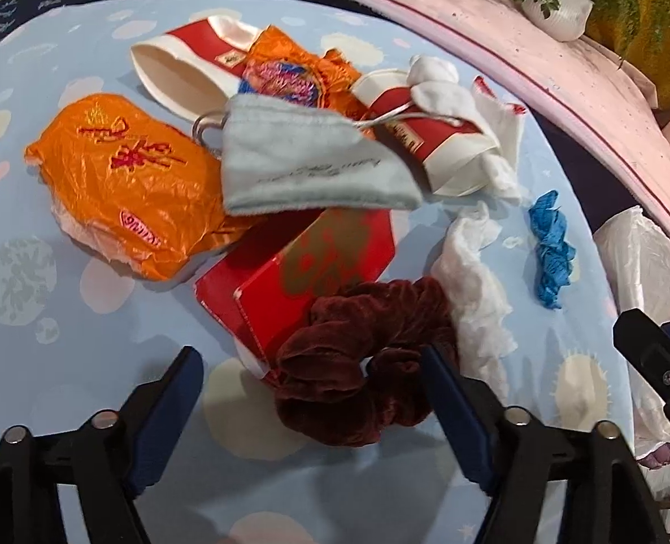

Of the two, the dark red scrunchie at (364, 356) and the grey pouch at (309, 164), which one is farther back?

grey pouch

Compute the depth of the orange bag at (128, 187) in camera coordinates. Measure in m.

0.129

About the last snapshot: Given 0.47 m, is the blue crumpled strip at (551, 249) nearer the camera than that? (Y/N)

Y.

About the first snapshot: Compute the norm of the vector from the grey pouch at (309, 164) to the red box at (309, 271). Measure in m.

0.051

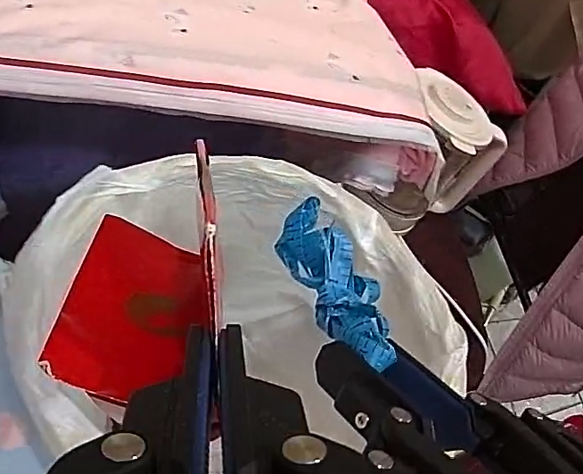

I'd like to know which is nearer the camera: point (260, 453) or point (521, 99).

point (260, 453)

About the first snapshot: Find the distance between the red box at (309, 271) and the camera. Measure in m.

0.123

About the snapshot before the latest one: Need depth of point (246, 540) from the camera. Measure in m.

0.107

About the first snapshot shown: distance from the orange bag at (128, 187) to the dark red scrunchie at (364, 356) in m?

0.120

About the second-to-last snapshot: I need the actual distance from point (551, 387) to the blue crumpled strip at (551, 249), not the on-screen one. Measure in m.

0.093

